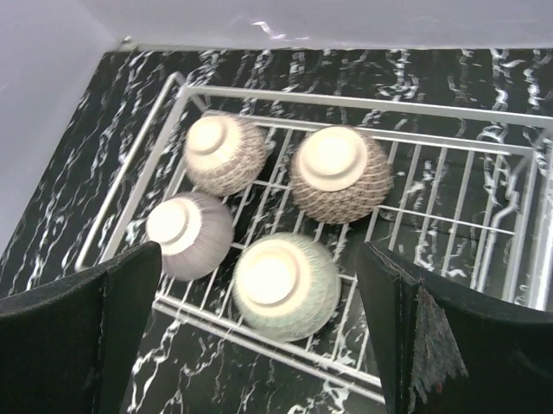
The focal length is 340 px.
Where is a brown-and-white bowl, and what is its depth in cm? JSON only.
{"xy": [340, 174], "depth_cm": 33.3}
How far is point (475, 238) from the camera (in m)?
0.368
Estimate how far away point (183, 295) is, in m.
0.455
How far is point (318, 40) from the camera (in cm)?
52.9
